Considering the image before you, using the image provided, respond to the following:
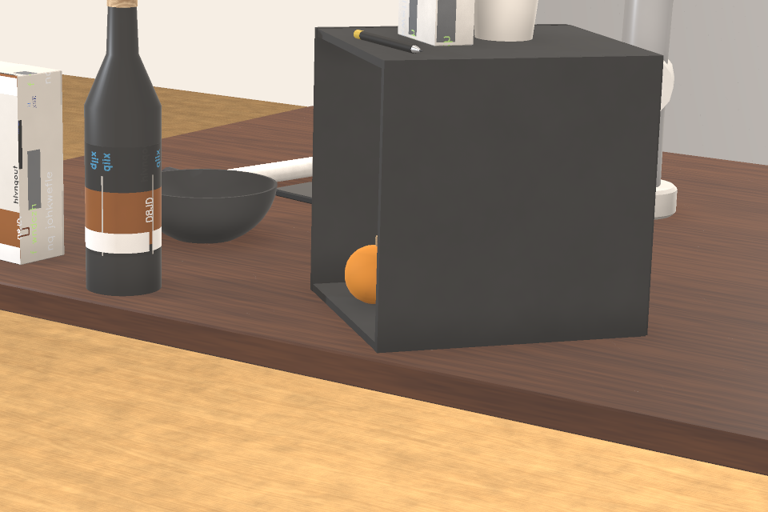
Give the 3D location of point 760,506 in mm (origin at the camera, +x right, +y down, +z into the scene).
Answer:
(677, 451, 3577)

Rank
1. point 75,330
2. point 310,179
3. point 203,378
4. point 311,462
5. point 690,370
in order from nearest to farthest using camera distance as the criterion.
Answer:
1. point 690,370
2. point 310,179
3. point 311,462
4. point 203,378
5. point 75,330

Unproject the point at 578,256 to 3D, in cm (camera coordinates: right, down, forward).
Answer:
(18.0, 0.0, 184.3)

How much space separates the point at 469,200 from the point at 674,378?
24.3cm

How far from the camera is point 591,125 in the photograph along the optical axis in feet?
5.959

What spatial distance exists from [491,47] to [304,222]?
1.748 feet

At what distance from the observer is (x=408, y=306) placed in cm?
180.5

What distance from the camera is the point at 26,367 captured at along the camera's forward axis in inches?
168.86

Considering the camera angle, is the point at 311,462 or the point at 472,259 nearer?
the point at 472,259

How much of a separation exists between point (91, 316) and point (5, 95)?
0.875 ft

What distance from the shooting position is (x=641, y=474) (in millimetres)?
3730

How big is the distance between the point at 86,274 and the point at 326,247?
0.242m

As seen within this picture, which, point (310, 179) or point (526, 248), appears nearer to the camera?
point (526, 248)

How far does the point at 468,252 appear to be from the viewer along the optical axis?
1.810 m

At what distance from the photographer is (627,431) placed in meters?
1.661

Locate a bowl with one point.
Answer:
(214, 212)

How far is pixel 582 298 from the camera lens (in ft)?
6.084

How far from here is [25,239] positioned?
82.23 inches

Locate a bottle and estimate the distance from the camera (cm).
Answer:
(122, 166), 194.7 cm
